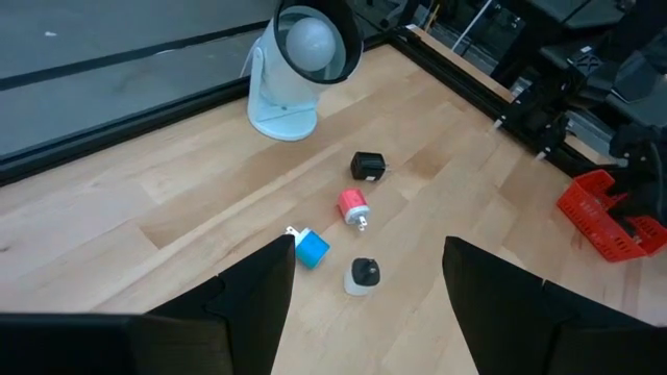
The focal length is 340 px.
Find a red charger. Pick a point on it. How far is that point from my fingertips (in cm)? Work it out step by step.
Where the fingertips would meet: at (367, 249), depth ≈ 11.0 cm
Red charger: at (352, 204), depth ≈ 42.0 cm
Ahead = object depth - fingertip depth = 42.0 - 11.0 = 31.0 cm
Right of the fingertips ≈ 1.0 cm
Down from the fingertips ≈ -0.2 cm
Distance = √(ahead² + right² + down²) = √(31.0² + 1.0² + (-0.2)²) = 31.0 cm
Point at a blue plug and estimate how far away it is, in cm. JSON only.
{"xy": [311, 249], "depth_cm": 36.1}
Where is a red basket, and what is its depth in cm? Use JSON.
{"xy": [585, 203], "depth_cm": 57.3}
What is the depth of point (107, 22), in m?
1.85
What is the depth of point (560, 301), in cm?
6.4
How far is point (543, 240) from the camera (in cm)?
54.6
